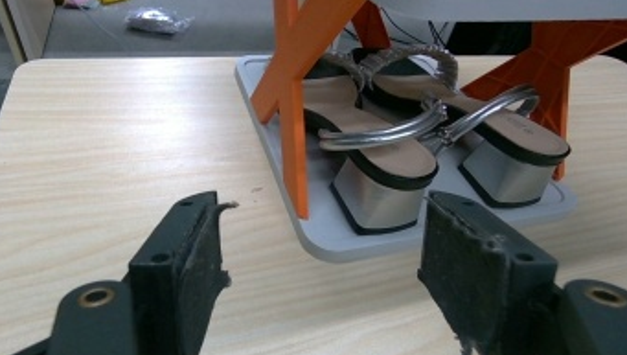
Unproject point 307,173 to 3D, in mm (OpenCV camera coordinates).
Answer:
(-5, -3, 309)

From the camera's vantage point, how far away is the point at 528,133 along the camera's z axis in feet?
1.008

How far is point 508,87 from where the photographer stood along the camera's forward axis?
39.4cm

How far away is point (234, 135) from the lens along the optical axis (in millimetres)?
344

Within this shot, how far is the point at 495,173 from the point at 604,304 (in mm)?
266

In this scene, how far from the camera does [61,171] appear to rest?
280 millimetres

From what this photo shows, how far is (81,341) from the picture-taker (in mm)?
54

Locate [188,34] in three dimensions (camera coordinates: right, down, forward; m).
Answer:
(-0.602, -0.688, 1.903)

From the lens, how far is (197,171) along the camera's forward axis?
304mm

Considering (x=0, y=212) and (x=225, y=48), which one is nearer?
(x=0, y=212)

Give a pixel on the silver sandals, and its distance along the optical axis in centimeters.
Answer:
[398, 155], 25.8 centimeters

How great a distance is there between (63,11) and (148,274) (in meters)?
2.274

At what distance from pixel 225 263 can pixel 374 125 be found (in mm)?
142

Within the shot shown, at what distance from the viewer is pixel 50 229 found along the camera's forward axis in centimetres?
24.4

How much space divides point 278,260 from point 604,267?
0.246 m

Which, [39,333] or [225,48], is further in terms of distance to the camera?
[225,48]

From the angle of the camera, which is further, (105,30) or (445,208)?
(105,30)

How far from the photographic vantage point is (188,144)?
12.83 inches
